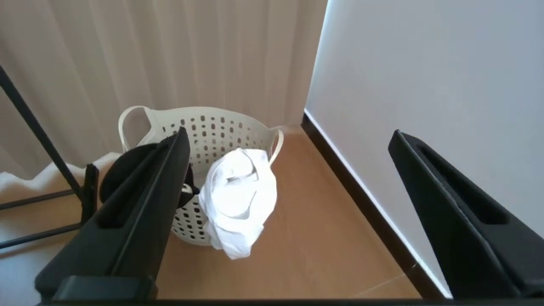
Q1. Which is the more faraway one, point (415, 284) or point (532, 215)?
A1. Point (415, 284)

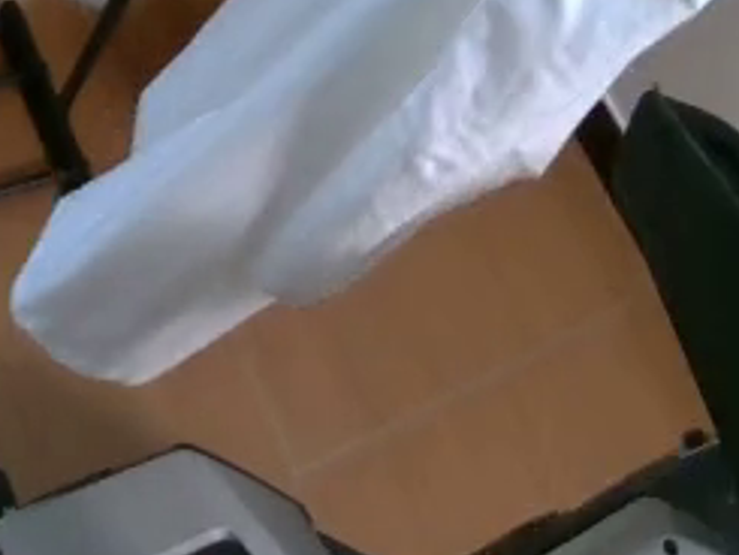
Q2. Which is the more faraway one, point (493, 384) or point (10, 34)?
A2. Point (493, 384)

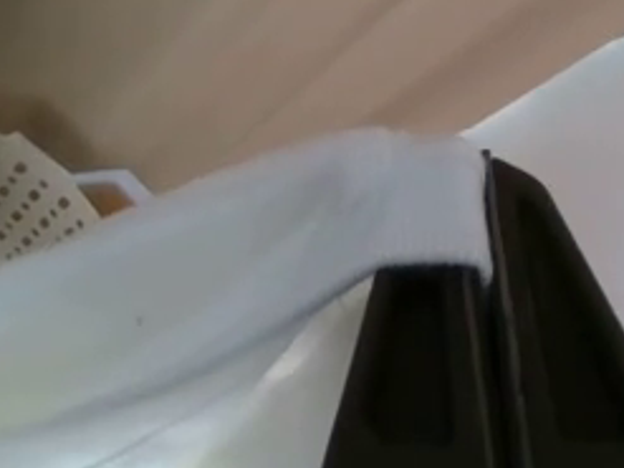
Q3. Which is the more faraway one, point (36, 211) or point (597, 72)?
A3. Point (36, 211)

